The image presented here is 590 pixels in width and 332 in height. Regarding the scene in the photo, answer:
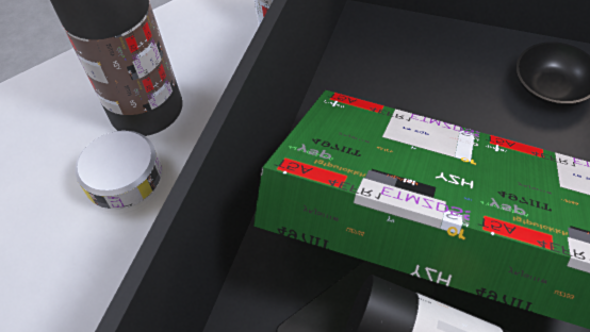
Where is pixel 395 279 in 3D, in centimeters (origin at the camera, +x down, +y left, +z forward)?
(10.9, -9.7, 61.9)

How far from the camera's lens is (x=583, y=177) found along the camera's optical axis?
593mm

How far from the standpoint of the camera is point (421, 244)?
1.648 ft

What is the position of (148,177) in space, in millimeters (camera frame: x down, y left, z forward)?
(11, 153, 690)

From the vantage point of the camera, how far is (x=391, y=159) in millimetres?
563

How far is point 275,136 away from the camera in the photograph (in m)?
0.692

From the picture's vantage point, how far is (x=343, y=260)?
64.4cm

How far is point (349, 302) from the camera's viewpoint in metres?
0.609

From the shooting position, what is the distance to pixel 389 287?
1.682 feet

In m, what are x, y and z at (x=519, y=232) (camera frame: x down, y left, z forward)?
(0.052, -0.174, 0.488)

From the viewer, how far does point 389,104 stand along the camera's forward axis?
0.754m

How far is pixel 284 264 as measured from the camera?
25.47 inches
